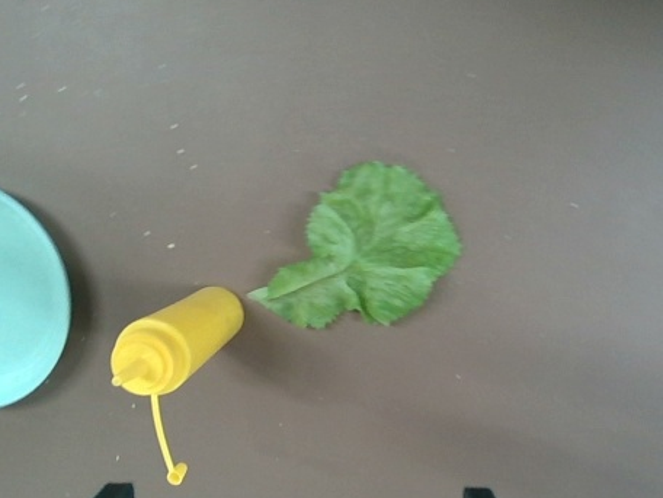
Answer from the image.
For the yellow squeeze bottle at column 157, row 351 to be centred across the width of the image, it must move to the right.
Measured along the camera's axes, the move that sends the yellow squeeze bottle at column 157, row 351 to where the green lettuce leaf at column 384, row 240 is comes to 5.5 inches to the right, 2.9 inches up and 4.7 inches forward.
